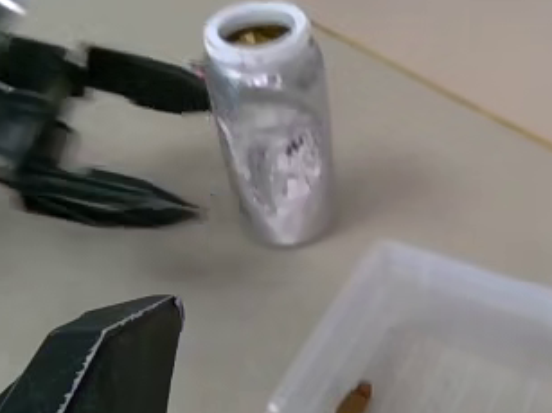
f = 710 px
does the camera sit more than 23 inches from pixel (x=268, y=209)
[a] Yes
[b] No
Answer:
b
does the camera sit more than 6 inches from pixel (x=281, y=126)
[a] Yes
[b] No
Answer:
a
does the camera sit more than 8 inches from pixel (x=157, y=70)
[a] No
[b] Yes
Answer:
b
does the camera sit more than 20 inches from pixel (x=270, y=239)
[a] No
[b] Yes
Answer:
a
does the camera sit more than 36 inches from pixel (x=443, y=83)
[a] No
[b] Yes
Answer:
a
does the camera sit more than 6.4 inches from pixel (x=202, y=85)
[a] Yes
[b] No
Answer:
a
